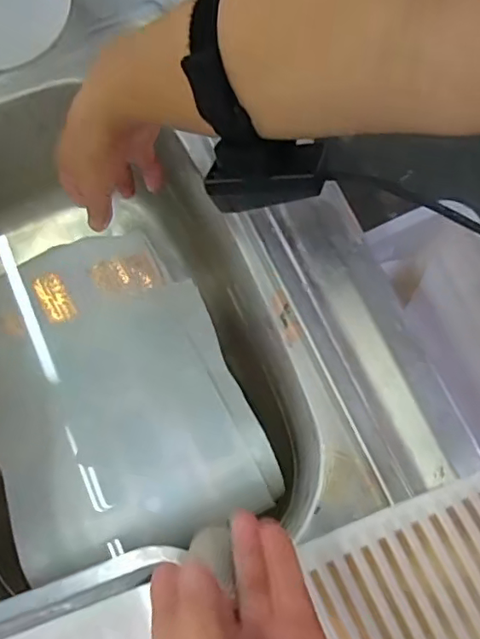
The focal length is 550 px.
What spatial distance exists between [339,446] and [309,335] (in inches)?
3.20

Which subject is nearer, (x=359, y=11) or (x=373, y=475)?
(x=359, y=11)

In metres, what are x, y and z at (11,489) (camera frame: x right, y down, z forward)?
(-0.201, 0.149, 0.460)

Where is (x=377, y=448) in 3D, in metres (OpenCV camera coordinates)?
(0.092, 0.088, 0.369)

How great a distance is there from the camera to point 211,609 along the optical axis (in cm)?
20.2

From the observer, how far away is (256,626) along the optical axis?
9.42 inches

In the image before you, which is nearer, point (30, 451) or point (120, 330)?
point (30, 451)

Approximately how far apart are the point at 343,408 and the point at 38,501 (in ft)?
0.881

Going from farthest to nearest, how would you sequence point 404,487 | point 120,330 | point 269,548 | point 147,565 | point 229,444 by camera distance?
point 120,330, point 229,444, point 404,487, point 147,565, point 269,548

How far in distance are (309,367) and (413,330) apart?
0.602 meters

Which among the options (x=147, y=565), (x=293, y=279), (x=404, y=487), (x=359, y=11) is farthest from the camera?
(x=293, y=279)

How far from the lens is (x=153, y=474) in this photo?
0.450 m

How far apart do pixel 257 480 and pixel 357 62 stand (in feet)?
1.028

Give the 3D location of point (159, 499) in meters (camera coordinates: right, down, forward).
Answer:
(-0.067, 0.150, 0.439)

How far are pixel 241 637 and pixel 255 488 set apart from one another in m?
0.212

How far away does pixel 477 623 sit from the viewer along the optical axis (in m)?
0.326

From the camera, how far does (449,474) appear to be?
0.359 meters

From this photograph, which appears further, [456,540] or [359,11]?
[456,540]

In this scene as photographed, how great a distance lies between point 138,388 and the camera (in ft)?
1.628

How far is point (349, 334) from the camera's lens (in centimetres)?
40.1

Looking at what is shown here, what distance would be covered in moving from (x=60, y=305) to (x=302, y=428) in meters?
0.272

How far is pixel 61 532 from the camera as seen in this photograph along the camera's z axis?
427 mm

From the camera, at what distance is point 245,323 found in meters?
0.495
